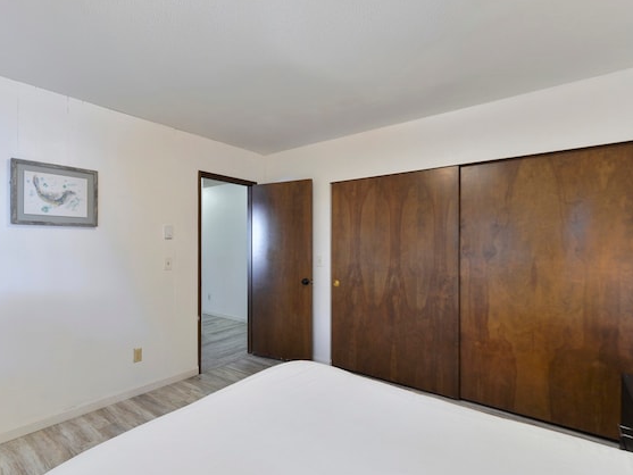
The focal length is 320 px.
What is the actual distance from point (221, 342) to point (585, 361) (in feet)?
12.0

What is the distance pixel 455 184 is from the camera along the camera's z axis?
266 centimetres

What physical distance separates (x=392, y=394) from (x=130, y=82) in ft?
7.92

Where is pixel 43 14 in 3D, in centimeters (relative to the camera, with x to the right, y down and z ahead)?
(-126, -103, 146)

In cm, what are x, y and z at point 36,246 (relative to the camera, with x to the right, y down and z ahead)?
(-191, 6, 210)

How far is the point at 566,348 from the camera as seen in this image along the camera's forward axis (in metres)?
2.22

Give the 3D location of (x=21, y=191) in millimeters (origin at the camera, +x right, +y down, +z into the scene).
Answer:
(-1950, -302, 2033)

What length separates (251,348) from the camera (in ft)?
12.2

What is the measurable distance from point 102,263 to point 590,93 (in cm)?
363

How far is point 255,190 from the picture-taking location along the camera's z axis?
12.3ft

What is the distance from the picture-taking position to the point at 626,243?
2.09 meters

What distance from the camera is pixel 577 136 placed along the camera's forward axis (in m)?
2.26

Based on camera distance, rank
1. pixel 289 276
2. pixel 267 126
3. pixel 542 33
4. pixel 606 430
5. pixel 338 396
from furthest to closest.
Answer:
pixel 289 276 → pixel 267 126 → pixel 606 430 → pixel 542 33 → pixel 338 396

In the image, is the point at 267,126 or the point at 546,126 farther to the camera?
the point at 267,126

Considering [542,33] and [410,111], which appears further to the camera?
[410,111]

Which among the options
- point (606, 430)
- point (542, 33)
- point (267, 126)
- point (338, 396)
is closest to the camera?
point (338, 396)

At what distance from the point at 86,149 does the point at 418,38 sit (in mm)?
2380

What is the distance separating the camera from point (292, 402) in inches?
51.5

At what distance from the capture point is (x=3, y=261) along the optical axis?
195 cm

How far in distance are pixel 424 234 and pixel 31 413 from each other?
10.4 ft

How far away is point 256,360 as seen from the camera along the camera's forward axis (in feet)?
11.6

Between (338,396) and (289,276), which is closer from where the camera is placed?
(338,396)

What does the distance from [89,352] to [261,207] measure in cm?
213
